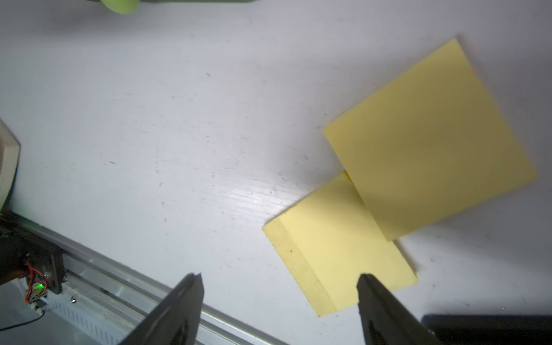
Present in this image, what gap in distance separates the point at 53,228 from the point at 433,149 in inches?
17.85

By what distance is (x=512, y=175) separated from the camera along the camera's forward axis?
109 millimetres

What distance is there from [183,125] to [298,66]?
0.108 meters

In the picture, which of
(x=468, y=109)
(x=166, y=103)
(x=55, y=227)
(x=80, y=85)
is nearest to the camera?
(x=468, y=109)

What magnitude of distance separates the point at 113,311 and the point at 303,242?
0.290 m

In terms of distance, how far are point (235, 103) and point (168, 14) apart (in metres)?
0.088

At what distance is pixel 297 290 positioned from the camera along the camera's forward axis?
0.173 meters

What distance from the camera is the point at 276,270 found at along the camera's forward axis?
17.6 centimetres

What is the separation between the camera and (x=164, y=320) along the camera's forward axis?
0.246ft

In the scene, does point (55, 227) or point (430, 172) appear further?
point (55, 227)

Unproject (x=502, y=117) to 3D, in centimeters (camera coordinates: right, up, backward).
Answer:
(11.2, 2.5, -10.4)

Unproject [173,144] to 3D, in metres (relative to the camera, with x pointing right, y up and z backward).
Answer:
(-0.093, 0.024, -0.190)

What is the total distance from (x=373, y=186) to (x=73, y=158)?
327 millimetres

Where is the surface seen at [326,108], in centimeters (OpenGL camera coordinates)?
(3.3, 3.9, -13.6)

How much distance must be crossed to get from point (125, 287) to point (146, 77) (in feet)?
0.764

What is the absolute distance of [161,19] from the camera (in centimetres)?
16.7

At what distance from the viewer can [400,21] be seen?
0.372 ft

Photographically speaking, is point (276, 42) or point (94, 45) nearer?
point (276, 42)

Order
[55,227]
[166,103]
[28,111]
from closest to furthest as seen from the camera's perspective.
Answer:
[166,103], [28,111], [55,227]

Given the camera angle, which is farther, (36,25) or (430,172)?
(36,25)

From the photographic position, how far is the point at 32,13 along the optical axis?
227 millimetres

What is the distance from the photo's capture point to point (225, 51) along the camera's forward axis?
6.02 inches

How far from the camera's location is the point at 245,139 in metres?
0.162
